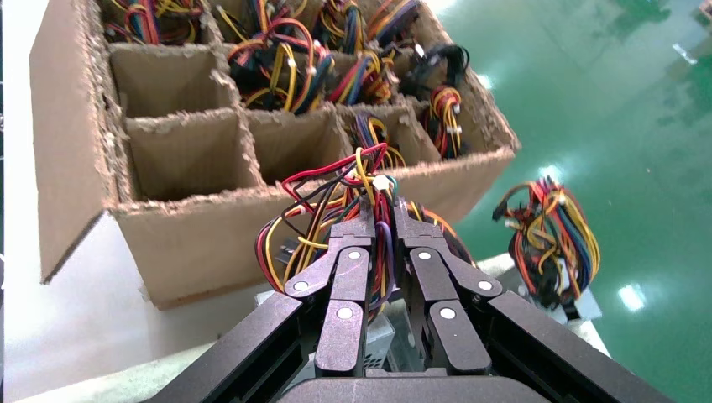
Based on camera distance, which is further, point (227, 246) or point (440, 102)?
point (440, 102)

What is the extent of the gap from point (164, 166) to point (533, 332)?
34.1 centimetres

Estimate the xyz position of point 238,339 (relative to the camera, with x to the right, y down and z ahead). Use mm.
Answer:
(-27, 30, 81)

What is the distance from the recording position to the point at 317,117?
363mm

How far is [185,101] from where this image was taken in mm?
382

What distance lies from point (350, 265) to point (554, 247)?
0.294 m

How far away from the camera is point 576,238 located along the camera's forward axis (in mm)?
327

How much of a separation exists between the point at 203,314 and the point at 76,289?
151 millimetres

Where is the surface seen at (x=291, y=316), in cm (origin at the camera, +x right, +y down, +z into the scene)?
(-1.6, 2.7, 9.1)

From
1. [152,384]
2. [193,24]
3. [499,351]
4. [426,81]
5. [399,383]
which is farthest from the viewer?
[426,81]

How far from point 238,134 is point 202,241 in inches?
4.00

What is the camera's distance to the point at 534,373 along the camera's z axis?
8.5 centimetres

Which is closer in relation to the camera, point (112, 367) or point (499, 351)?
point (499, 351)

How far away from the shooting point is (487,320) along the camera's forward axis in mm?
95

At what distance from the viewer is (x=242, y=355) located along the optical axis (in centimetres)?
7.7

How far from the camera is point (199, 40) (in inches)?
15.55

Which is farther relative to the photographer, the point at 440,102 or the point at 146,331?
the point at 146,331

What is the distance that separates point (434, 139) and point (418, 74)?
76 millimetres

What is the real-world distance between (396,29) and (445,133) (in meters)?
0.181

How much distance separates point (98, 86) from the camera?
268 mm

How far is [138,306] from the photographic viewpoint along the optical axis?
457 millimetres

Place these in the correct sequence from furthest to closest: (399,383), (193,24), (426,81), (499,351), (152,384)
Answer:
(426,81)
(193,24)
(152,384)
(499,351)
(399,383)

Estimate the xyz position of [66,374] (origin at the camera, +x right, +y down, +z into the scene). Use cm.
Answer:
(-32.6, 19.0, 40.6)
